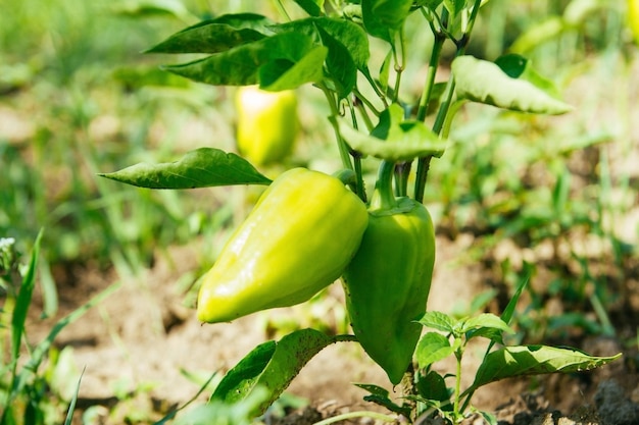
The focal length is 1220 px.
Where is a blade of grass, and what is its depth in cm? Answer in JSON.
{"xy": [54, 333], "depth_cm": 84.2}
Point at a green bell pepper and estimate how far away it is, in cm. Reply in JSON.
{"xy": [391, 277], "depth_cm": 69.0}
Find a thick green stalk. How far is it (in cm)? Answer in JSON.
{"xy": [336, 127], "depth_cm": 68.0}
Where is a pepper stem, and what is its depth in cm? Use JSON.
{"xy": [384, 189], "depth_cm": 70.1}
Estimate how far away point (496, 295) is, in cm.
106.3
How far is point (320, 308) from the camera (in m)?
1.053
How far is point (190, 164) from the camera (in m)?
0.687
